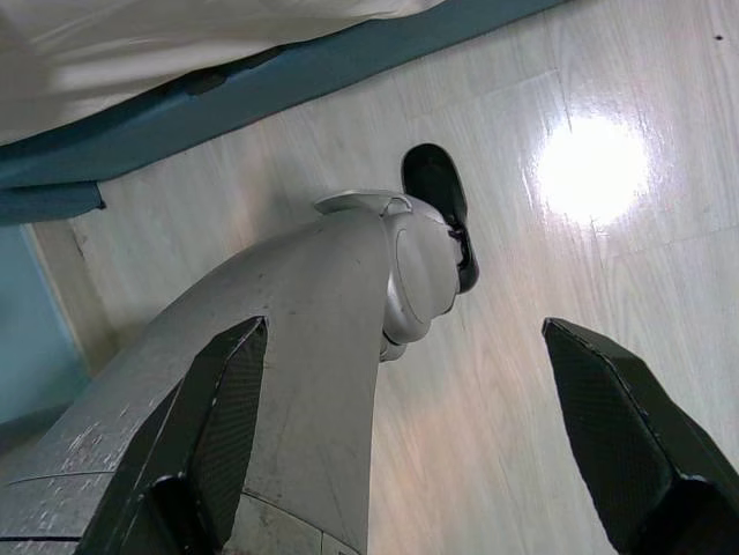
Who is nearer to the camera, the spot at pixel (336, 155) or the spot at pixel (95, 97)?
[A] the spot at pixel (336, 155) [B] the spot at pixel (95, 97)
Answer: B
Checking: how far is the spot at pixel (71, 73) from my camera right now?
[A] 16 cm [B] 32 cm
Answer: B
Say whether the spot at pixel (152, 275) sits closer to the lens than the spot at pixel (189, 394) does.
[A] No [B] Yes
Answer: A
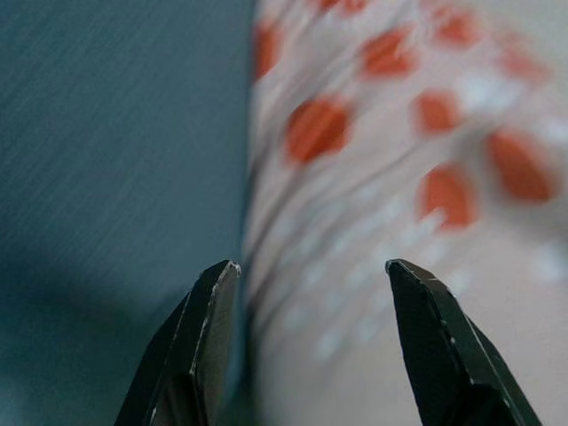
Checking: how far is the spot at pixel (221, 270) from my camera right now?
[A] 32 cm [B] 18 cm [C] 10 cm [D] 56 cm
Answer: C
